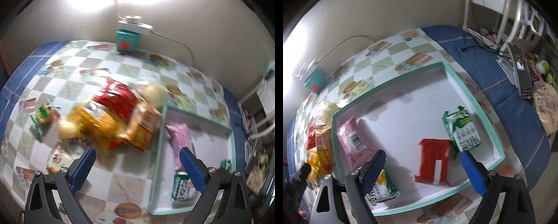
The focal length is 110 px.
How far does the checkered tablecloth located at (x=120, y=77) lie from the point of view of this shot? A rough figure will do. Write numbers in words.
=> twenty-eight centimetres
Given 30 centimetres, is pixel (x=180, y=60) nearer the camera than that?
=> no
How much more depth does pixel (x=49, y=83) have than pixel (x=115, y=186)? A rough figure will do. Write numbers in words.
=> six centimetres
Tell me which of pixel (x=157, y=65) and pixel (x=102, y=164) sits nearer to the lens.
=> pixel (x=102, y=164)
From the camera, how far is pixel (x=155, y=42)? A rough figure will do. Write numbers in words.
=> thirty-five centimetres
